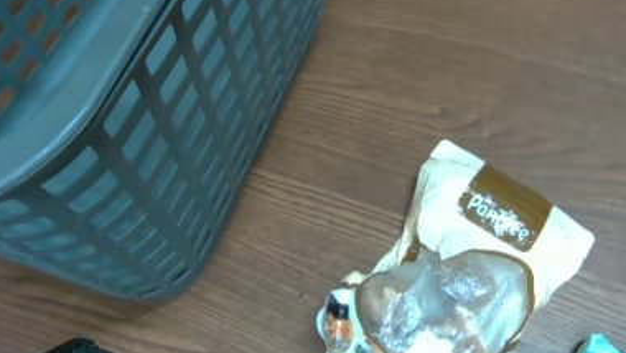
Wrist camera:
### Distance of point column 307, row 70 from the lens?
554 mm

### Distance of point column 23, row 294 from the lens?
467 mm

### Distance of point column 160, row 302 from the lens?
450 mm

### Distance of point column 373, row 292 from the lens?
398 mm

